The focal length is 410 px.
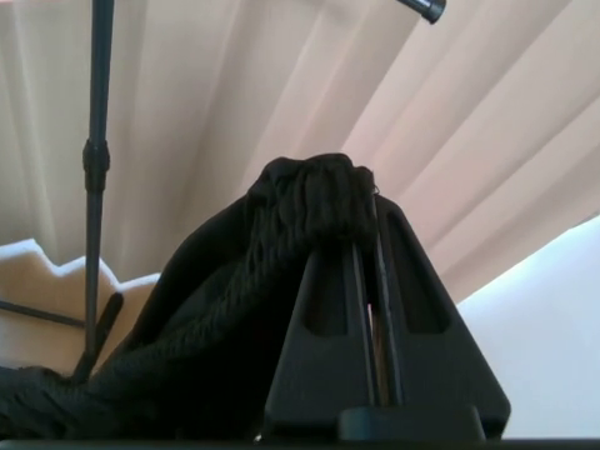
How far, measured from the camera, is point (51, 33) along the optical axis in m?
0.737

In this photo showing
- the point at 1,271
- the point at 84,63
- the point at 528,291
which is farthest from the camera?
the point at 1,271

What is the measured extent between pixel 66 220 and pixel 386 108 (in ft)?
2.961

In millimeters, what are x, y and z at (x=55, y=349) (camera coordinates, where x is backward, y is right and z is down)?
(-1177, -674, 345)

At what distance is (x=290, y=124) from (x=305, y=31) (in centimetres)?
19.2

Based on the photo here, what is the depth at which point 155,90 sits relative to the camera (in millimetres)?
785

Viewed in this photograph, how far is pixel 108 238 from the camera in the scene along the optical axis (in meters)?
1.164

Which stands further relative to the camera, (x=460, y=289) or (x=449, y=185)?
(x=460, y=289)

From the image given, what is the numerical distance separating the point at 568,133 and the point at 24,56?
3.310ft

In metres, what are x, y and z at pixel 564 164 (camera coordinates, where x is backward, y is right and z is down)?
(-0.790, 0.542, -0.124)

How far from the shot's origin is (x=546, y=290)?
0.971 metres

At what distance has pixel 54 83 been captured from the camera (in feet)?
2.681

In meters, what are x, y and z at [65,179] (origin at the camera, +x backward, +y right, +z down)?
(-1.028, -0.563, -0.111)

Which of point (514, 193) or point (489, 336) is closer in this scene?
point (514, 193)

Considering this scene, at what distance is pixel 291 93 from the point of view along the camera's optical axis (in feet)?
2.521

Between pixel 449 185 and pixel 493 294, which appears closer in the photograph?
pixel 449 185

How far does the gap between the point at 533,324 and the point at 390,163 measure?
0.563m

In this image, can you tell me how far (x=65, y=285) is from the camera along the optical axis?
50.69 inches

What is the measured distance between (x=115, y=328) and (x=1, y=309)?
0.969 ft

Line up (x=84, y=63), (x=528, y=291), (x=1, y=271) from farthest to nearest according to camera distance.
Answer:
1. (x=1, y=271)
2. (x=528, y=291)
3. (x=84, y=63)

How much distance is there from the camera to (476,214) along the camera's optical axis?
37.23 inches

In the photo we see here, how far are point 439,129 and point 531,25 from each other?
0.757ft

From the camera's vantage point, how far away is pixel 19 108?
2.850ft
